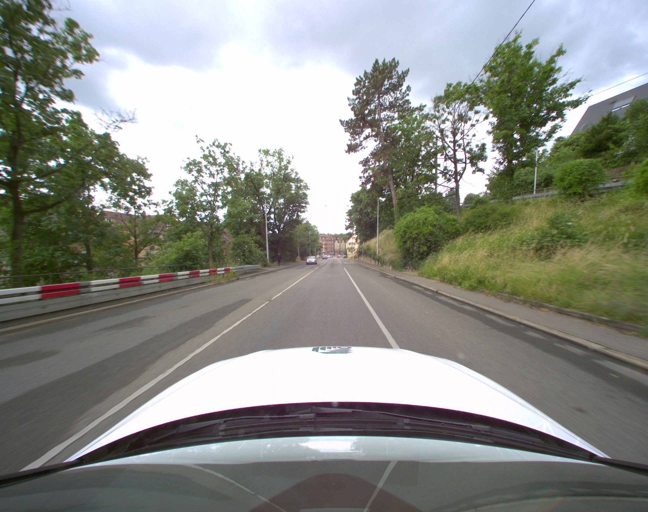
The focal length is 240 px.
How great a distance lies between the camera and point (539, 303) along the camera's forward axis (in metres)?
6.61

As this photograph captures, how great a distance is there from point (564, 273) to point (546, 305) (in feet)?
5.85

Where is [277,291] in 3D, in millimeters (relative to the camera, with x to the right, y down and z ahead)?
(-2193, 1549, 10317)

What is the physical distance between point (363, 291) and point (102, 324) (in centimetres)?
812

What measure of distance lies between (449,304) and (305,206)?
1396 inches

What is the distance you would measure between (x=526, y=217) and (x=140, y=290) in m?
22.9

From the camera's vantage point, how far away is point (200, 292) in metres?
10.6

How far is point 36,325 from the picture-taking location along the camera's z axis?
17.9 ft

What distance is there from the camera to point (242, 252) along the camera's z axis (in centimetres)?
2471

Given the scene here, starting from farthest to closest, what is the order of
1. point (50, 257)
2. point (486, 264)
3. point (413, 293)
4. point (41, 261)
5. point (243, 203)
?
1. point (243, 203)
2. point (41, 261)
3. point (50, 257)
4. point (486, 264)
5. point (413, 293)

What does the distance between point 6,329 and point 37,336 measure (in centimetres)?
100

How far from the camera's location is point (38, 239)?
17618mm

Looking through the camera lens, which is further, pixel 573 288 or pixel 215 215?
pixel 215 215

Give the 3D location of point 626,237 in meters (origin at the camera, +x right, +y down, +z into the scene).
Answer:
(12.11, -0.70, 9.85)

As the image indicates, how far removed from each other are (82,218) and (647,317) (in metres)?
28.8

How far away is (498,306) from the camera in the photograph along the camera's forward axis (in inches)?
263

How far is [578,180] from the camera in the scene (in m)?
14.6

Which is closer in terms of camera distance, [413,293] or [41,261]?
[413,293]

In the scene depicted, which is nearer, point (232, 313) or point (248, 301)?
point (232, 313)

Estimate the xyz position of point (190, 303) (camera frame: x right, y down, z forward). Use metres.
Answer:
(-4.56, 1.59, 8.00)

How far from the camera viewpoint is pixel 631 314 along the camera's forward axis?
184 inches

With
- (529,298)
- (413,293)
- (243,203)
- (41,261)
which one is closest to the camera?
(529,298)

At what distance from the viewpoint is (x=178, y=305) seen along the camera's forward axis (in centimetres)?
775
